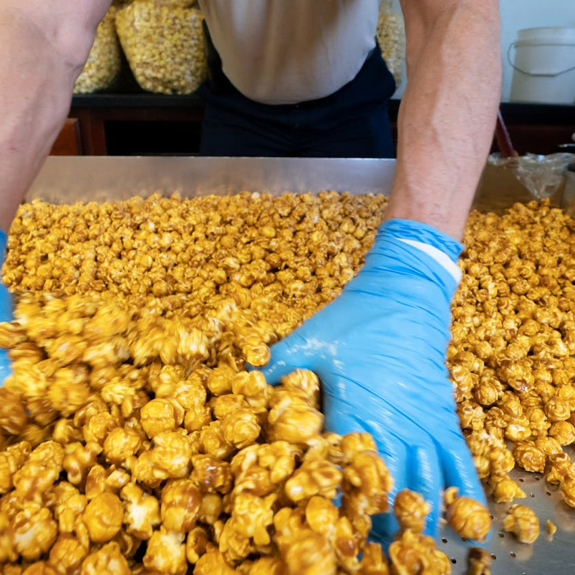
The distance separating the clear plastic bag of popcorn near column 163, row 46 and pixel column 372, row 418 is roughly 1086 millimetres.
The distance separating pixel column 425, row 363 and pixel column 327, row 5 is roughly 657 millimetres.
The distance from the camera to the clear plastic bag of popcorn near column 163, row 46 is 1371 millimetres.
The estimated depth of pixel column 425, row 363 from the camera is 582 millimetres.
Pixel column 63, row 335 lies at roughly 581 millimetres from the camera.
